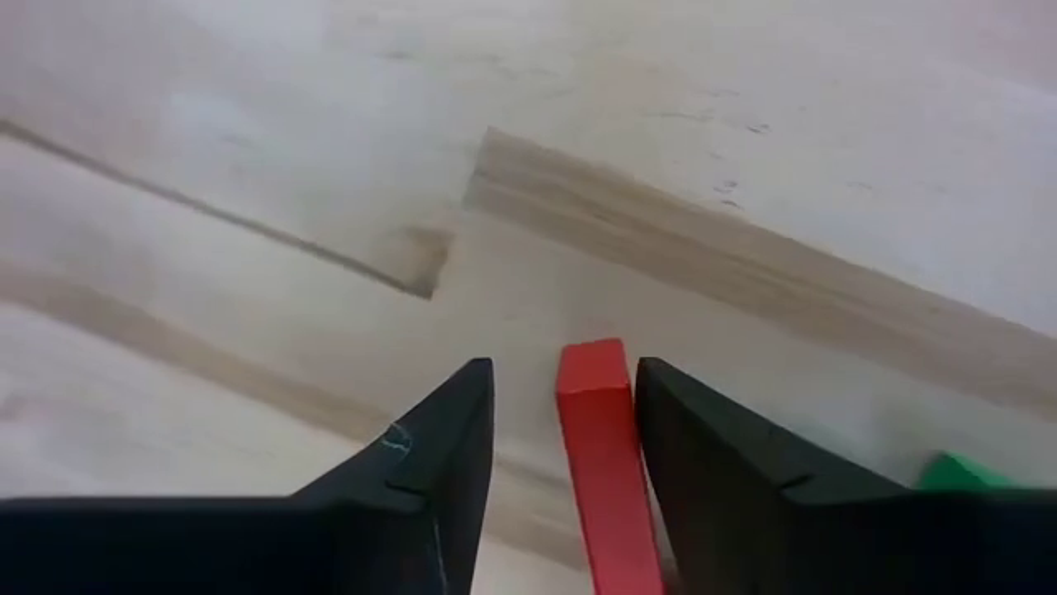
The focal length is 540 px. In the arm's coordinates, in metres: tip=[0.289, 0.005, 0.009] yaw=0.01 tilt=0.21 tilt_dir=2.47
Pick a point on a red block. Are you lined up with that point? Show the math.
Red block: at (597, 410)
Spot straight below the gripper: (578, 384)
Gap right in the image ≈ 0.004 m
Gap up in the image ≈ -0.003 m
Image right, in the arm's axes = (cos(yaw), sin(yaw)) = (cos(0.01), sin(0.01)) = (1.000, 0.010)
Image up, in the arm's axes = (-sin(yaw), cos(yaw)) = (-0.010, 1.000)
Move = gap right × image right + gap up × image up = 0.004 × (1.000, 0.010) + (-0.003) × (-0.010, 1.000) = (0.004, -0.003) m
New position = tip + move = (0.289, 0.005) + (0.004, -0.003) = (0.293, 0.002) m
Distance to move = √(0.004² + (-0.003)²) = 0.005 m
Lined up (within 0.02 m)? 0.005 < 0.02, so yes
